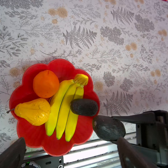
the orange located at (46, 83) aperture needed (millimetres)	72
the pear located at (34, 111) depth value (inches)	9.2
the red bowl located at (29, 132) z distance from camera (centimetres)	24.1
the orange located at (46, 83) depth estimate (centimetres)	25.2
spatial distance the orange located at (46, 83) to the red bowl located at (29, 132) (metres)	0.124
